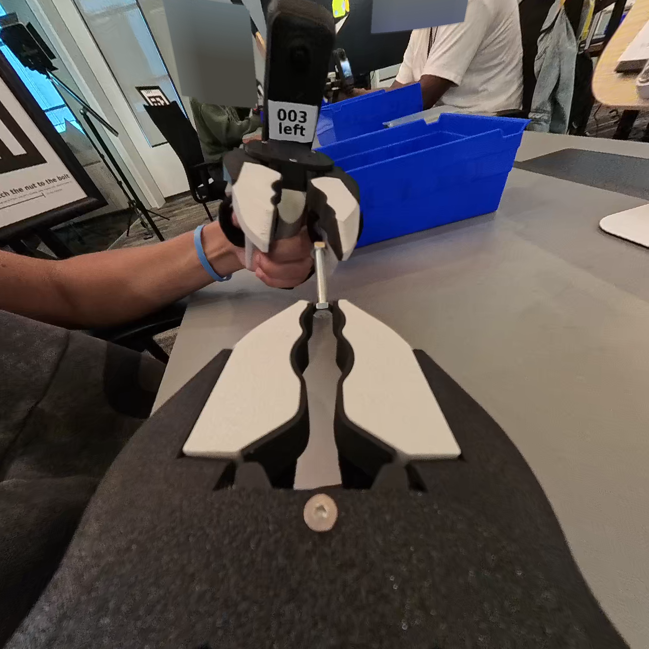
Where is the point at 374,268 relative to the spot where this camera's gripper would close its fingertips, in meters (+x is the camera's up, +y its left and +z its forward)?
(0.060, -0.062, 0.196)

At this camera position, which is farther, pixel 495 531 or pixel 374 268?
pixel 374 268

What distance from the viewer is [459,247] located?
0.333 metres

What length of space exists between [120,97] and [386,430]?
5.690 meters

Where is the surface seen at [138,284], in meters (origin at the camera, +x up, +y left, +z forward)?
(0.048, 0.226, 0.331)

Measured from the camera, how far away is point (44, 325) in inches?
9.67

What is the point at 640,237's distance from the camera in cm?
26.9

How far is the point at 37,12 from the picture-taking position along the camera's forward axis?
300.3 centimetres

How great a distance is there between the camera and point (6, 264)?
0.299 m

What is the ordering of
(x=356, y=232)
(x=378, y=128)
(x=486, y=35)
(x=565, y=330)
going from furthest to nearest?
(x=486, y=35) > (x=378, y=128) > (x=565, y=330) > (x=356, y=232)

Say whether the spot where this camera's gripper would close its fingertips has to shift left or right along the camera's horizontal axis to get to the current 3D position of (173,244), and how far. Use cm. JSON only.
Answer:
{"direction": "left", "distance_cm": 18.1}

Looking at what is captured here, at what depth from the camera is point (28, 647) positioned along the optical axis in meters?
0.038

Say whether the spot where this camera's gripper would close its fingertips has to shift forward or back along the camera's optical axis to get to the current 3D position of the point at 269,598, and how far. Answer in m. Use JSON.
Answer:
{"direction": "back", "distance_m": 0.104}

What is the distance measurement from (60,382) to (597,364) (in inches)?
16.52

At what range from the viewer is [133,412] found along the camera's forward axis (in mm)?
278

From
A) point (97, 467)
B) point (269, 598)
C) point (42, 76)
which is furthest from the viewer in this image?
point (42, 76)

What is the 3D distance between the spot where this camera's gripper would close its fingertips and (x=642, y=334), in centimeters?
23.6

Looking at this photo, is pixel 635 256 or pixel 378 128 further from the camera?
pixel 378 128

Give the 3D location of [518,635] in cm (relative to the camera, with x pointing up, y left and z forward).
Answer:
(-4.2, -2.6, 3.7)

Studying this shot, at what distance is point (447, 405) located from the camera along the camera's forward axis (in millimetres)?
75

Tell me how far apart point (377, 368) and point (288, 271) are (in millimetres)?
195

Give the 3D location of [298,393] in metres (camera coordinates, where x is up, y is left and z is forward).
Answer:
(-0.020, 0.007, 0.078)

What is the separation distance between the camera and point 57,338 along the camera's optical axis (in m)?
0.245

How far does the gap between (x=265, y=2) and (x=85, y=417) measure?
4128 millimetres

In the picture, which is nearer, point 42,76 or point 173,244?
point 173,244

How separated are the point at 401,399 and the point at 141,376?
1.018 ft

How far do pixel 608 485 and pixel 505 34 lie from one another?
55.64 inches
